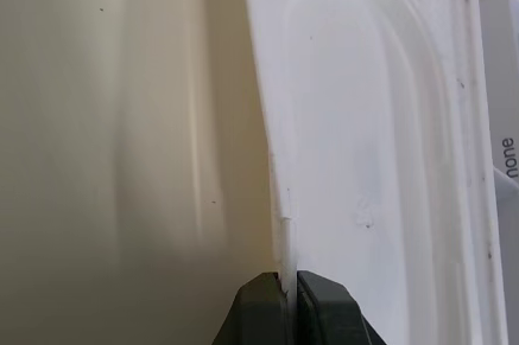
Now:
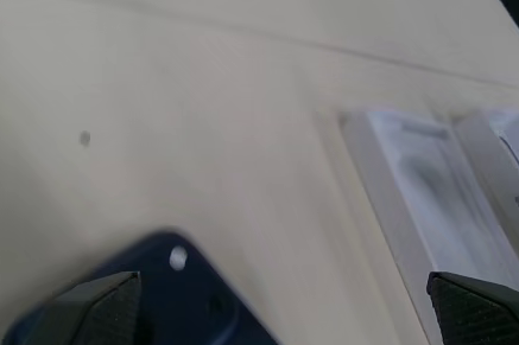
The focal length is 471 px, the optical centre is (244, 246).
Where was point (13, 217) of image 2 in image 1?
out of view
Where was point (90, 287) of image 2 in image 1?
on the gripper
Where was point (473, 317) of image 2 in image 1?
on the gripper
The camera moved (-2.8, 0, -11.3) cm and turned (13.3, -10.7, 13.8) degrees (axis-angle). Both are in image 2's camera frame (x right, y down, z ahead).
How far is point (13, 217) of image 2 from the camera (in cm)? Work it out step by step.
In image 1: out of view, so can't triangulate
Depth by eye ≈ 15.2 cm
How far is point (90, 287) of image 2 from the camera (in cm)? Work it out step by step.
In image 1: it moves with the camera, so can't triangulate
Depth by eye ≈ 8.8 cm
